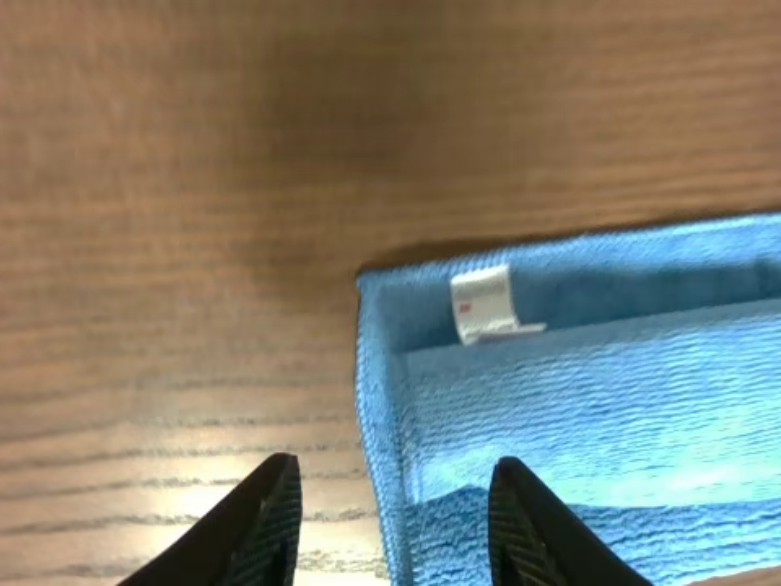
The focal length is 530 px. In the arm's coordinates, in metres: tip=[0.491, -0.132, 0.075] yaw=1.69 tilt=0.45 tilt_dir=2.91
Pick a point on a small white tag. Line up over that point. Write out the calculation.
Small white tag: at (482, 301)
Spot straight below the gripper: (348, 385)
Gap right in the picture ~ 0.044 m
Gap up in the picture ~ 0.028 m
Picture right, in the arm's axes = (cos(yaw), sin(yaw)) = (cos(1.69), sin(1.69)) = (-0.119, 0.993)
Picture up, in the arm's axes = (-sin(yaw), cos(yaw)) = (-0.993, -0.119)
Move = gap right * picture right + gap up * picture up = 0.044 * (-0.119, 0.993) + 0.028 * (-0.993, -0.119) = (-0.033, 0.040) m
Goal = tip + move = (0.491, -0.132) + (-0.033, 0.040) = (0.458, -0.092) m
Length of the move = sqrt((-0.033)**2 + 0.040**2) = 0.052 m
Lined up to begin with (within 0.02 m)? 0.052 >= 0.02, so no
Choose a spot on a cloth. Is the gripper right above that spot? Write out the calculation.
Cloth: at (700, 401)
Spot straight below the gripper: (348, 385)
Gap right in the picture ~ 0.109 m
Gap up in the picture ~ -0.002 m
Picture right, in the arm's axes = (cos(yaw), sin(yaw)) = (cos(1.69), sin(1.69)) = (-0.119, 0.993)
Picture up, in the arm's axes = (-sin(yaw), cos(yaw)) = (-0.993, -0.119)
Move = gap right * picture right + gap up * picture up = 0.109 * (-0.119, 0.993) + (-0.002) * (-0.993, -0.119) = (-0.011, 0.108) m
Goal = tip + move = (0.491, -0.132) + (-0.011, 0.108) = (0.480, -0.024) m
Length of the move = sqrt((-0.011)**2 + 0.108**2) = 0.109 m
Lined up (within 0.02 m)? 0.109 >= 0.02, so no
